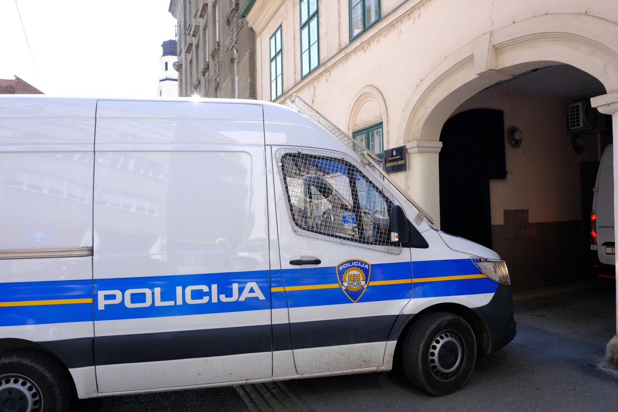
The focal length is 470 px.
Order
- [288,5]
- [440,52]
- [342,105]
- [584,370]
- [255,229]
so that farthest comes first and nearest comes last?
[288,5] > [342,105] > [440,52] > [584,370] > [255,229]

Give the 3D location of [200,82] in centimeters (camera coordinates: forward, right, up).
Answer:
(2762, -643, 736)

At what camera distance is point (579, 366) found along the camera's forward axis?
480 centimetres

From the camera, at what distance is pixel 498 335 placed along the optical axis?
13.8 ft

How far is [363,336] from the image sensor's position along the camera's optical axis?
3848mm

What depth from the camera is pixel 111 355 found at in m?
3.46

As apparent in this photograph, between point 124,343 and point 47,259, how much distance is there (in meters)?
0.83

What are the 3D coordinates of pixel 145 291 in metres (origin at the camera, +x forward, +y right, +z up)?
(3.47, -1.22, -0.64)

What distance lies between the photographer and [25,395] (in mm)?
3365

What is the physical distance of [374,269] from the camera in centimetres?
384

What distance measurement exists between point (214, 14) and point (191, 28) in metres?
7.68

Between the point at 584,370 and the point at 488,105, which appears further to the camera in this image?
the point at 488,105

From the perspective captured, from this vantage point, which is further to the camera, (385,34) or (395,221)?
(385,34)

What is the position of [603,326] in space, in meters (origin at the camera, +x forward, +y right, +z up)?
(6.25, 3.95, -1.62)

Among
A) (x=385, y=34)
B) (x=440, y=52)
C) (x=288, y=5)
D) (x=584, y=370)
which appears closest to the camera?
(x=584, y=370)

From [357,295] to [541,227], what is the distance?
6.66 meters

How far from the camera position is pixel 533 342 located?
18.5 ft

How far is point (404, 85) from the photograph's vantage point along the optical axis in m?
7.89

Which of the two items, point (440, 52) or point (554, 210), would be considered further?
point (554, 210)

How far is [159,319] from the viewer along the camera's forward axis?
3.50m

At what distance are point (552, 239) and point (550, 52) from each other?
494 cm

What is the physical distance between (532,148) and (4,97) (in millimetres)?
8789

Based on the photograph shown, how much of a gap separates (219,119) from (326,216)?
1167 mm
